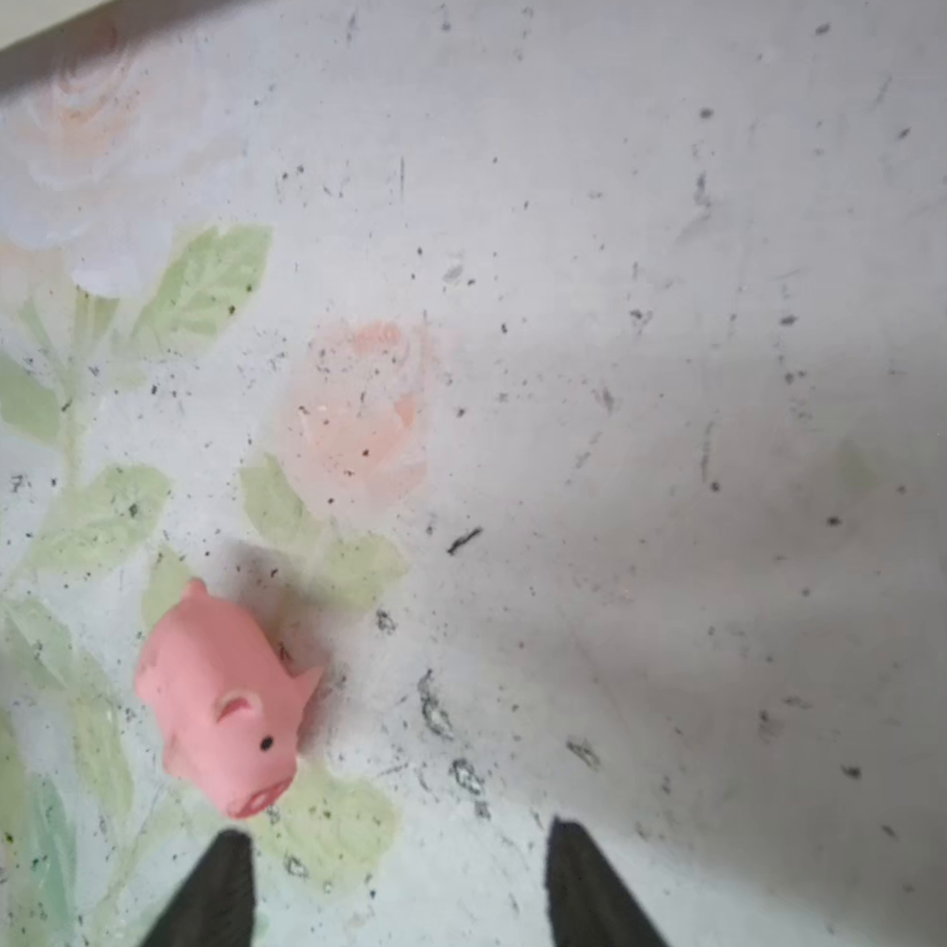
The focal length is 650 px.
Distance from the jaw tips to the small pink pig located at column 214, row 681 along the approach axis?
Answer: 4.8 cm
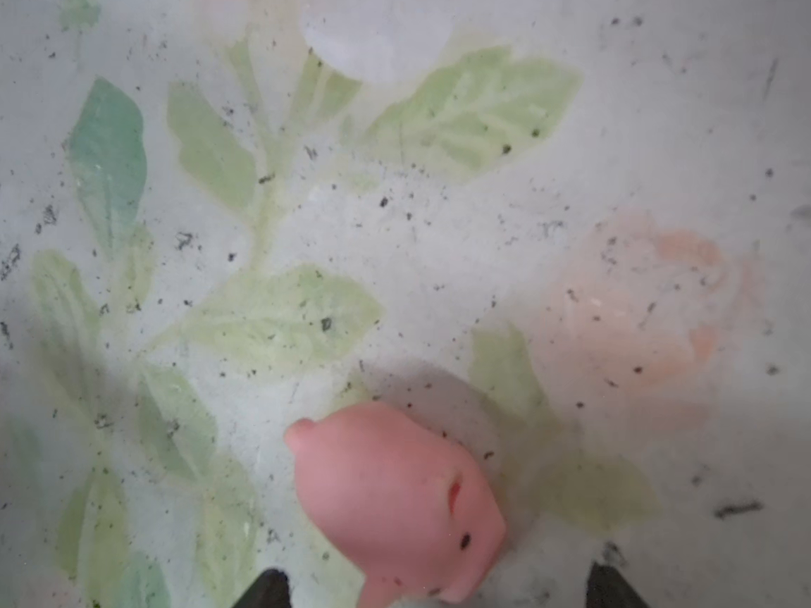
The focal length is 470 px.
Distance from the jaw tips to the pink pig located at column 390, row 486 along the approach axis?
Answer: 0.9 cm
